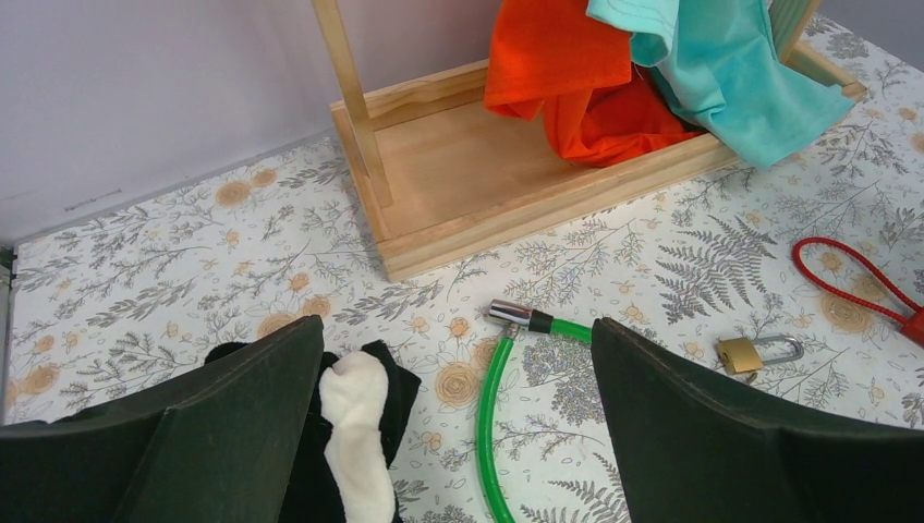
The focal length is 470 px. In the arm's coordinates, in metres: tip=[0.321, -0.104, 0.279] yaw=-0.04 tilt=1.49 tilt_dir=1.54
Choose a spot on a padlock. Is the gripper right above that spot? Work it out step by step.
Padlock: at (739, 354)
Going straight down, the gripper lands at: (480, 485)
Offset right in the image ~ 0.225 m
Offset up in the image ~ 0.100 m
Image right, in the arm's axes = (cos(yaw), sin(yaw)) = (cos(-0.04), sin(-0.04)) = (0.999, -0.040)
Image up, in the arm's axes = (-sin(yaw), cos(yaw)) = (0.040, 0.999)
Move = offset right * image right + offset up * image up = 0.225 * (0.999, -0.040) + 0.100 * (0.040, 0.999) = (0.229, 0.091) m
New position = tip + move = (0.321, -0.104) + (0.229, 0.091) = (0.550, -0.013) m
Length of the move = sqrt(0.229**2 + 0.091**2) = 0.246 m
Lined up (within 0.02 m)? 0.246 >= 0.02, so no
